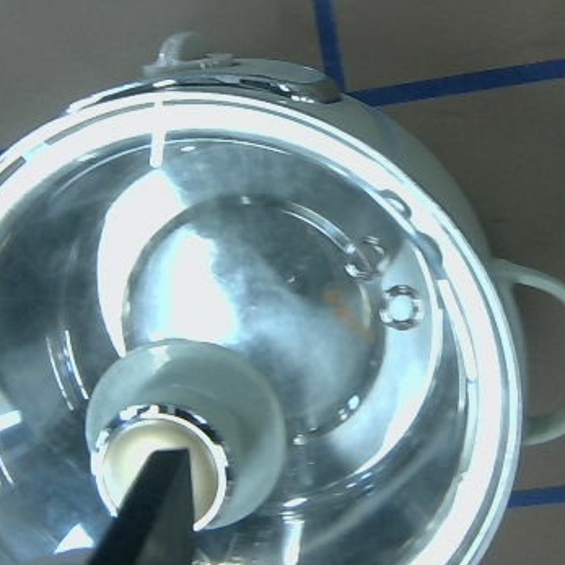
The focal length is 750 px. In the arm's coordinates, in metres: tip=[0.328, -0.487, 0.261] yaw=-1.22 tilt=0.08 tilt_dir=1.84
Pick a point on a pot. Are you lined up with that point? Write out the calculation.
Pot: pixel (220, 266)
Spot straight below the gripper: (420, 291)
Gap right in the image ≈ -0.091 m
Gap up in the image ≈ 0.005 m
Image right, in the arm's axes = (cos(yaw), sin(yaw)) = (cos(-1.22), sin(-1.22)) = (0.344, -0.939)
Image up, in the arm's axes = (-sin(yaw), cos(yaw)) = (0.939, 0.344)
Move = gap right × image right + gap up × image up = -0.091 × (0.344, -0.939) + 0.005 × (0.939, 0.344) = (-0.027, 0.087) m
Target = tip + move = (0.328, -0.487) + (-0.027, 0.087) = (0.301, -0.400) m
Distance to move = √((-0.027)² + 0.087²) = 0.091 m
Lined up (within 0.02 m)? 0.091 ≥ 0.02, so no
